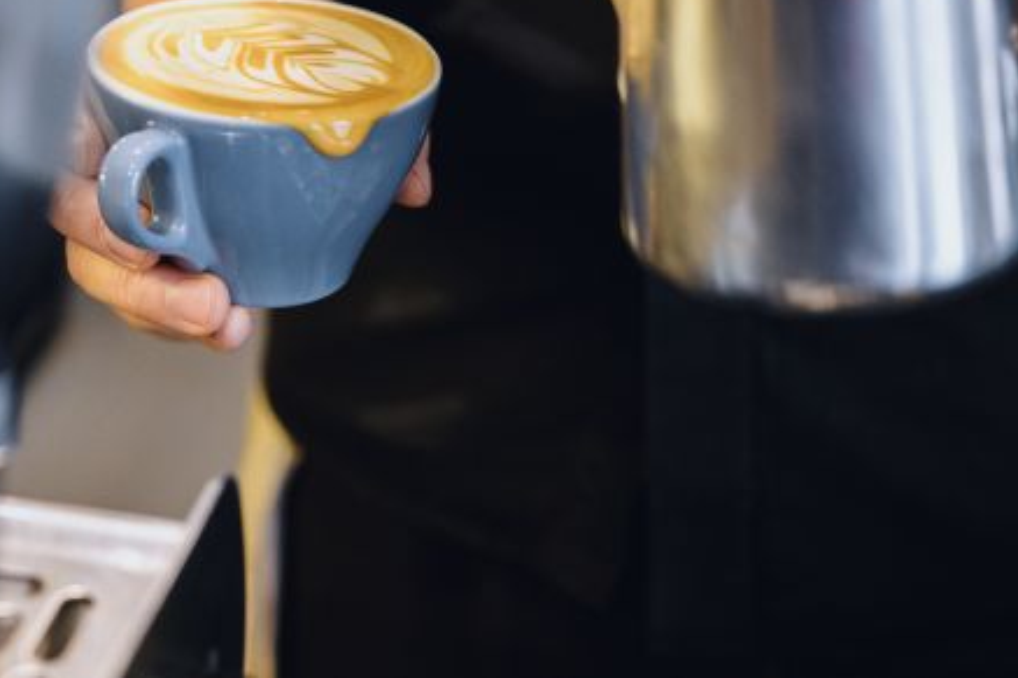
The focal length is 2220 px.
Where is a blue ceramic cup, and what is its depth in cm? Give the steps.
Position in the image: (250, 187)
Edges: (105, 164), (390, 206)
Size in the image = √((390 - 105)² + (206 - 164)²) = 288 px
Physical size ≈ 8.0 cm
Distance from the camera = focal length × physical size / size in the image = 2220 × 8.0 / 288 = 61.7 cm
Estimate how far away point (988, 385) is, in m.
0.908
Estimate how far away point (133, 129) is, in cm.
62.3
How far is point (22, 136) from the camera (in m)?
0.813
